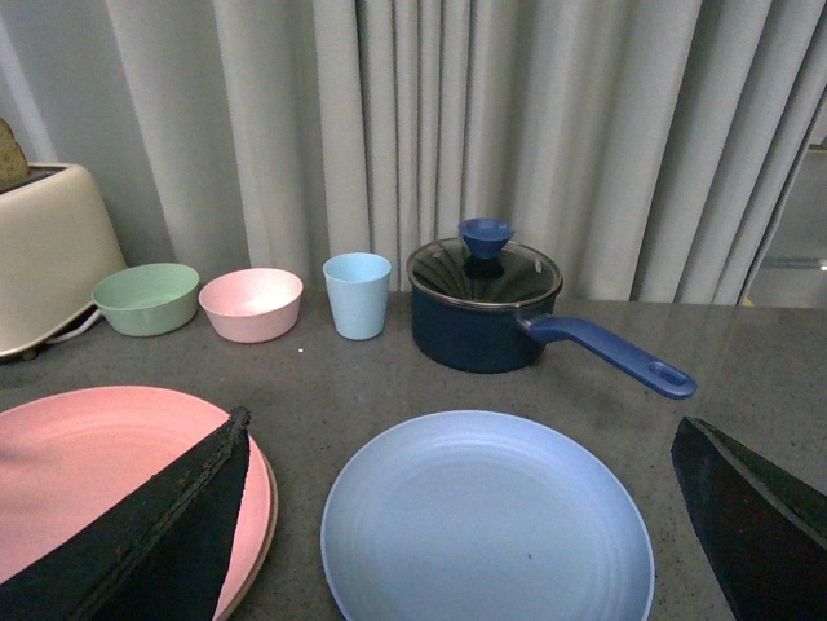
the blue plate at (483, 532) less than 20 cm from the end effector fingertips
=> no
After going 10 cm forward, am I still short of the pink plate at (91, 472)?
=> yes
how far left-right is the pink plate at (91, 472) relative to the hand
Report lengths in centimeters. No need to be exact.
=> 27 cm left
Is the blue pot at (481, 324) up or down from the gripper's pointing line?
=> down
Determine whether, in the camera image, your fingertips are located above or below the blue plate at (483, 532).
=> above
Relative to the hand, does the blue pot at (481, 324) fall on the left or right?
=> right
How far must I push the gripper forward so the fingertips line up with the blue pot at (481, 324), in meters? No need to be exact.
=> 0.36 m
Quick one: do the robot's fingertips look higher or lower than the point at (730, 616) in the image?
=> higher
